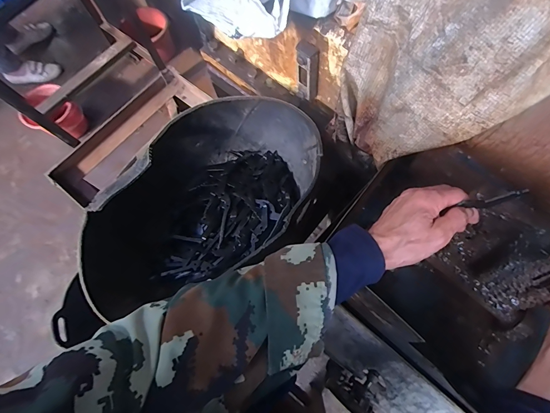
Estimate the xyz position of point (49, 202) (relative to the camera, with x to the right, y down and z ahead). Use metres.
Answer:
(-1.094, -0.021, 1.659)

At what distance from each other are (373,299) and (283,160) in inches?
14.95

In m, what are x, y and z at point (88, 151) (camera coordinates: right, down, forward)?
(-0.432, -0.129, 0.785)

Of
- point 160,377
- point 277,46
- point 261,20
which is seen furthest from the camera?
point 277,46

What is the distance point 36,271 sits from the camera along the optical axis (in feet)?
4.794

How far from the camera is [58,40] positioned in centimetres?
195.2

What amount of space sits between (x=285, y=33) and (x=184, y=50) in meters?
1.442

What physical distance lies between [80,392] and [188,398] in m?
0.074

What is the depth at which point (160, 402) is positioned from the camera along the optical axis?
0.811 feet

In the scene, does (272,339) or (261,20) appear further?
(261,20)

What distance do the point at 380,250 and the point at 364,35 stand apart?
0.249m

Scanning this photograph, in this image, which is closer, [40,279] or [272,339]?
[272,339]

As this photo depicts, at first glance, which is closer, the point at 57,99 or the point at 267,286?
the point at 267,286

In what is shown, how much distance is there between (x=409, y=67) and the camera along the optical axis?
33.7cm

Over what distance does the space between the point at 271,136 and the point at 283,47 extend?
168mm

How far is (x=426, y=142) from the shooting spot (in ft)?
1.210

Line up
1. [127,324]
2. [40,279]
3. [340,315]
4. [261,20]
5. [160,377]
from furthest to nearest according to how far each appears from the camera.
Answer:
[40,279] > [340,315] > [261,20] > [127,324] > [160,377]

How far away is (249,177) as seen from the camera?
67.1 centimetres

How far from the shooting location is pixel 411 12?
30.7cm

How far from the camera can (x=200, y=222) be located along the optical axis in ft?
2.199

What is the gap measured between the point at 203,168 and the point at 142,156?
0.181 meters

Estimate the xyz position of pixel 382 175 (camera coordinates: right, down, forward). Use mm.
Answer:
(214, -62, 603)

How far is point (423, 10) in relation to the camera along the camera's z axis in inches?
11.84
